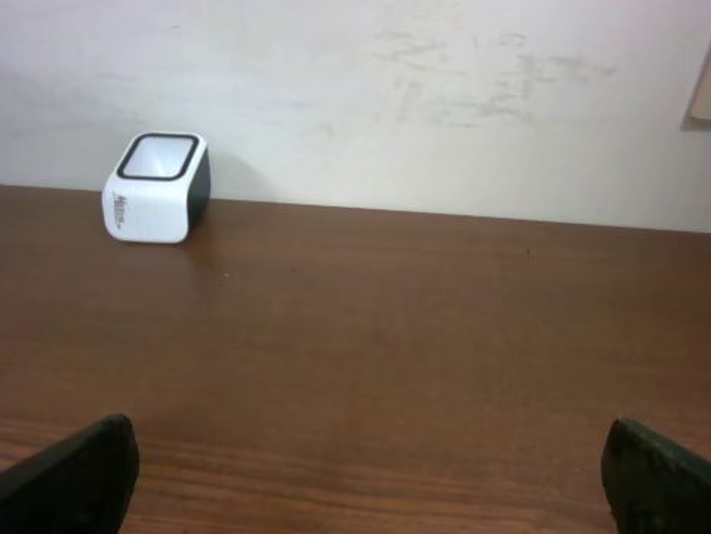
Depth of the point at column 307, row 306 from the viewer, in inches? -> 17.1 inches
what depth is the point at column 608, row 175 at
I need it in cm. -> 58.2 centimetres
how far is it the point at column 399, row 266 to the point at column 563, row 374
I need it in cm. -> 19.7 centimetres
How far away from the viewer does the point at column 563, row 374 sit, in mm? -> 363 millimetres
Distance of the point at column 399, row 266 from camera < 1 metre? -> yes
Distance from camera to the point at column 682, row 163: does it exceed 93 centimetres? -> no
